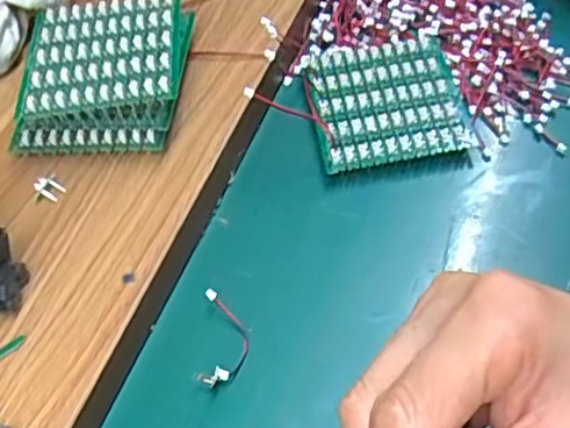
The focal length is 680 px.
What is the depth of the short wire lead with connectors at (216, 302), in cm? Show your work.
Endpoints: (217, 291), (209, 389)
True span ≈ 4.6 cm
Span in the image = √((217 - 209)² + (389 - 291)²) = 98 px
Depth = focal length × true span / span in the image = 680 × 4.6 / 98 = 31.9 cm
